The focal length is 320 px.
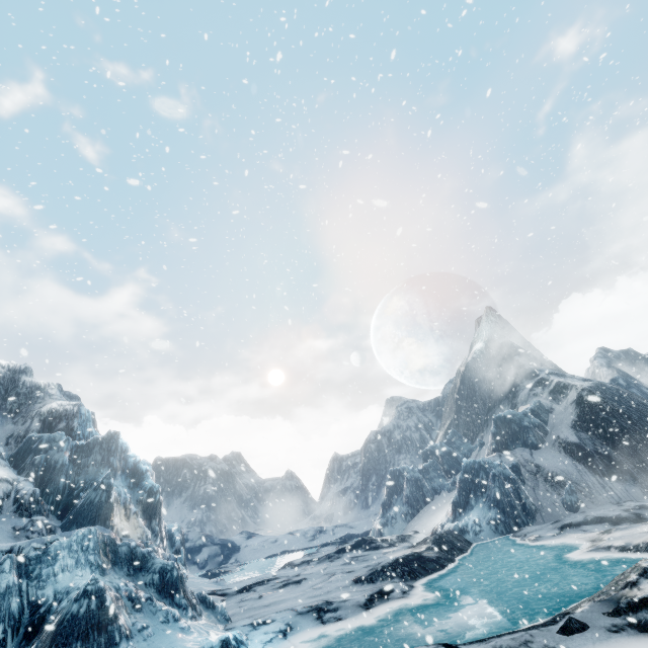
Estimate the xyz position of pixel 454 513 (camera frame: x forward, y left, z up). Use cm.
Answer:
(2944, -1182, -1725)

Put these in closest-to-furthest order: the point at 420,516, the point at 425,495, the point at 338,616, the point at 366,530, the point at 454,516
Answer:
the point at 338,616
the point at 454,516
the point at 420,516
the point at 425,495
the point at 366,530

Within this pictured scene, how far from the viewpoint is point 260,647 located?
12.0 m

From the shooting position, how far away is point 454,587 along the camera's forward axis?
15422mm

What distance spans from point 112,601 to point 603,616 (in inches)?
611

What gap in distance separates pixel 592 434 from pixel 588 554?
20.8 m

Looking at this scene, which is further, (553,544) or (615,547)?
(553,544)

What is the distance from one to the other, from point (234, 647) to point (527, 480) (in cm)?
2934

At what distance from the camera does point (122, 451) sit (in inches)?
1256

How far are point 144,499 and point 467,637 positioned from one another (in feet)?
99.3

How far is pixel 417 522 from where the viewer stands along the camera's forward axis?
118 ft

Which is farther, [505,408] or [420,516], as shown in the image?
[505,408]

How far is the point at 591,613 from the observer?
8.76 m

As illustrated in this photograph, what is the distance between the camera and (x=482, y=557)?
20859 mm

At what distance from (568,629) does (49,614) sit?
16525 millimetres

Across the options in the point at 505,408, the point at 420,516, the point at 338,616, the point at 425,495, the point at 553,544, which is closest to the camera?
the point at 338,616

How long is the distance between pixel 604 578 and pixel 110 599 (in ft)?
61.1

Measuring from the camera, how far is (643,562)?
9750 millimetres

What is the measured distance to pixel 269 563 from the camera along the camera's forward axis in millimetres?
43250

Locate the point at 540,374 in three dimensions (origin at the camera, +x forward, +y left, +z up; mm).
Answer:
(46406, -30962, -7178)

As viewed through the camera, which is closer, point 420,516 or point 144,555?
point 144,555

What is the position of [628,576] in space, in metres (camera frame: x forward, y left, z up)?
(9.54, -8.96, -7.44)

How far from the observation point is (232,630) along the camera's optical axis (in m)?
14.1
